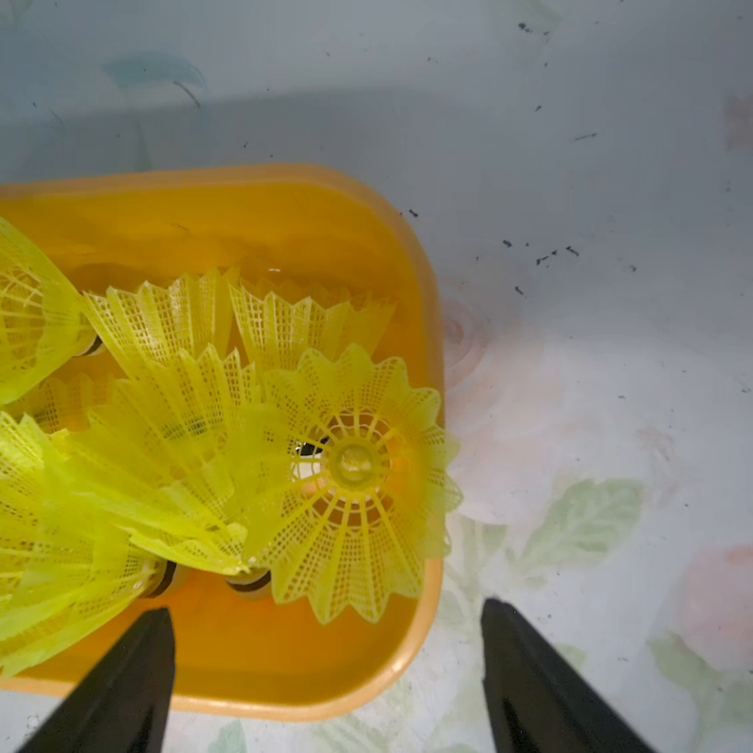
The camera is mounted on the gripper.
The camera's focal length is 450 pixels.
(1) Is the yellow-orange storage box at (x=156, y=198) on the left or right of the gripper as seen in the photo?
Solution: The yellow-orange storage box at (x=156, y=198) is positioned to the gripper's left.
(2) How far forward of the tool tip is the yellow-orange storage box at (x=156, y=198), along the tool axis? No need to be exact.
Solution: The along-axis distance from the fingertips to the yellow-orange storage box at (x=156, y=198) works out to 4 inches.
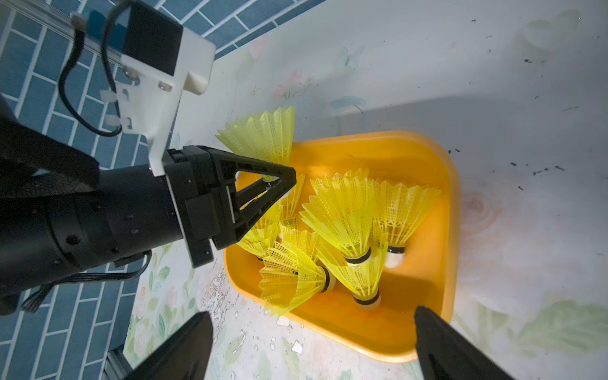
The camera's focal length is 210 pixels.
(3) Is the shuttlecock at (x=263, y=135) on the left or right of the gripper as seen in the photo?
Solution: The shuttlecock at (x=263, y=135) is positioned to the gripper's left.
(4) How far forward of the tool tip is the shuttlecock at (x=263, y=135), along the tool axis? No need to be exact.
Solution: The along-axis distance from the fingertips to the shuttlecock at (x=263, y=135) works out to 6 inches.
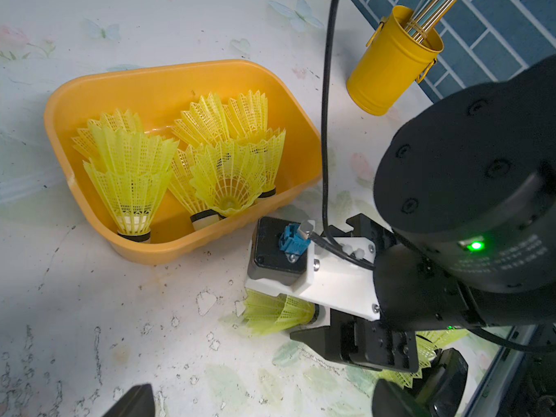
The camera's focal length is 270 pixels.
(5) Is the box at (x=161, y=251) on the left or right of the gripper as seen in the photo?
Solution: The box is positioned to the gripper's left.
(6) How far forward of the tool tip is the box, along the tool axis? No need to be exact.
Solution: The along-axis distance from the fingertips to the box works out to 4 inches.
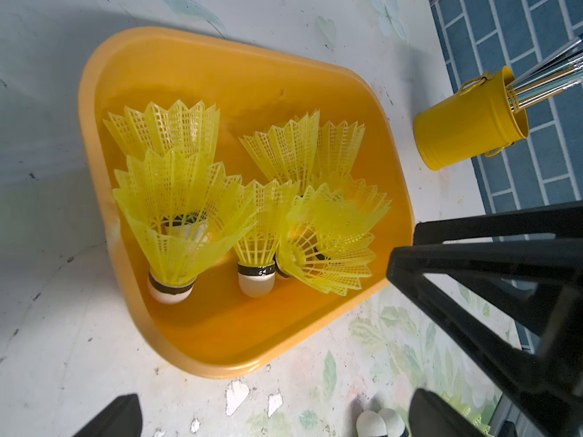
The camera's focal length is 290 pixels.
(7) Is the pencil cup at (x=465, y=133) on the left or right of the gripper as seen in the photo?
Solution: The pencil cup at (x=465, y=133) is positioned to the gripper's right.
(8) How far forward of the tool tip is the pencil cup at (x=465, y=133), along the tool axis? No need to be exact.
Solution: The along-axis distance from the fingertips to the pencil cup at (x=465, y=133) works out to 14 inches.
